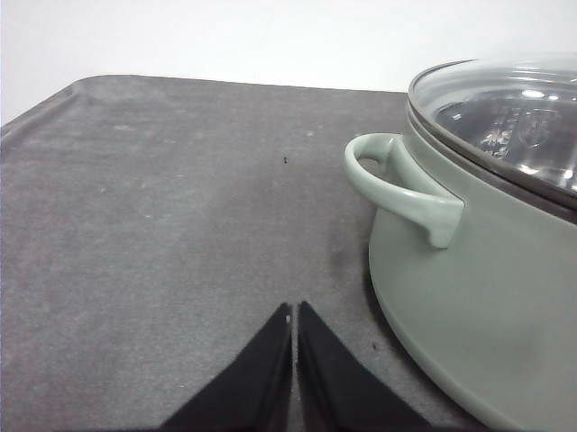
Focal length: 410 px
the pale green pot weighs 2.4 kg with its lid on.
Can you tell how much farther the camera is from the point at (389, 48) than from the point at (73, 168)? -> 24 cm.
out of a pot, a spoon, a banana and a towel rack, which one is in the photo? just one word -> pot
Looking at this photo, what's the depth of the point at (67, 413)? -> 22 cm.
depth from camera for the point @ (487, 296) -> 17 cm.
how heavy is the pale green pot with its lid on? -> 2.4 kg
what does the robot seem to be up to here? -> it might be about to handle the covered pot, but it's not clear from this one photo.
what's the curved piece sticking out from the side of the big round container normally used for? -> it's a handle for gripping and lifting the container.
